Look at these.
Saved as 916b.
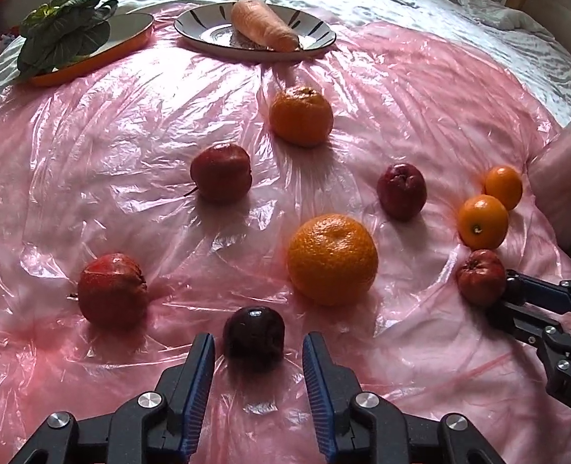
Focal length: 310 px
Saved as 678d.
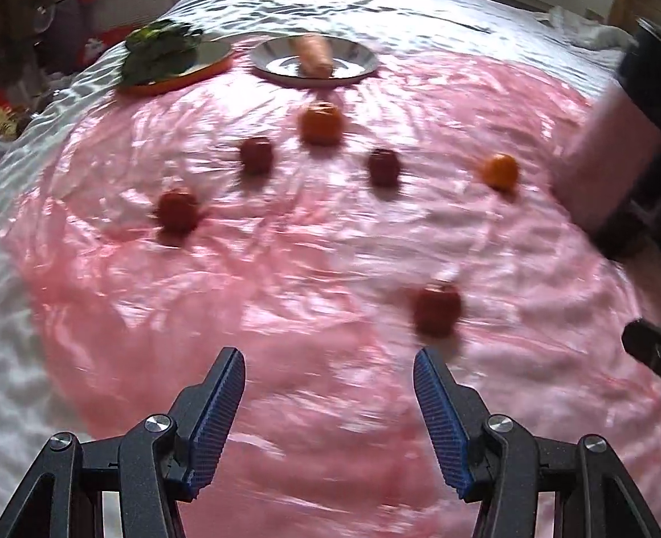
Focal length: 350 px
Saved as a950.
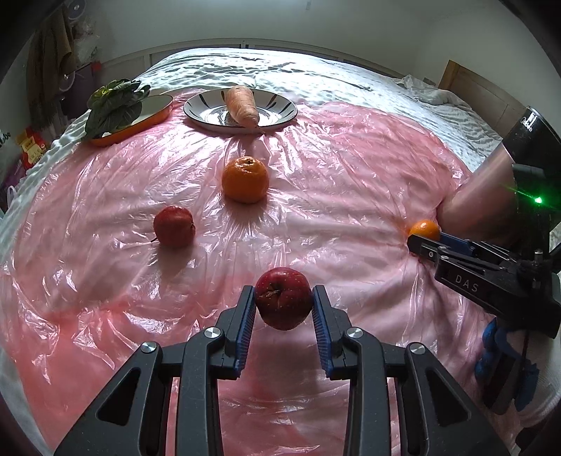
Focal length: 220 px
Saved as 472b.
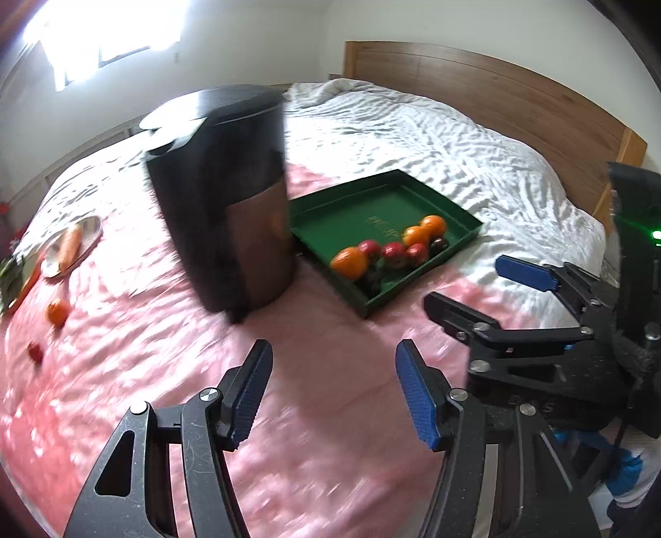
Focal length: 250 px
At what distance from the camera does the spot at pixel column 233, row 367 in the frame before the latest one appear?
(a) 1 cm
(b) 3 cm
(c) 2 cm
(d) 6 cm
(d)
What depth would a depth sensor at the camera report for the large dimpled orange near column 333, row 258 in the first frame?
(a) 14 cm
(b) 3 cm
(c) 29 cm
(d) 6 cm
(a)
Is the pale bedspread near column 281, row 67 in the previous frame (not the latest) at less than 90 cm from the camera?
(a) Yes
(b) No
(a)
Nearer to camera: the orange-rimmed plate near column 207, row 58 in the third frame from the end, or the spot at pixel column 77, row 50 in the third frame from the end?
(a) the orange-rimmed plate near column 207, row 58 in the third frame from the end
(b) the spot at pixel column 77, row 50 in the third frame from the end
(a)
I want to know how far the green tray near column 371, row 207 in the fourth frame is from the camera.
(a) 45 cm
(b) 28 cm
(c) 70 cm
(a)
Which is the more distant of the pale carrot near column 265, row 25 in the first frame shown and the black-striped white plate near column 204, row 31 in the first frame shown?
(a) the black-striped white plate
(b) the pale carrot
(a)
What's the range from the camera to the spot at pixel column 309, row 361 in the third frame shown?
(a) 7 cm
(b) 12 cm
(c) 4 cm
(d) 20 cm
(b)
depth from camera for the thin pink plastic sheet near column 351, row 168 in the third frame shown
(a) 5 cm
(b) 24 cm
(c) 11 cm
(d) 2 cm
(b)
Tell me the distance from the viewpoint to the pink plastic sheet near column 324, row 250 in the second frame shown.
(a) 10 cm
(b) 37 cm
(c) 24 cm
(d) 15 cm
(c)
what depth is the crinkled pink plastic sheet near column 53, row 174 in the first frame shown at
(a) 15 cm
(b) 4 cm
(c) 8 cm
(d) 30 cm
(a)
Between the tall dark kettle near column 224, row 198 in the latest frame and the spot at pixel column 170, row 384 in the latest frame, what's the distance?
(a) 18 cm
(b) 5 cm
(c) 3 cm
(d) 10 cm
(a)
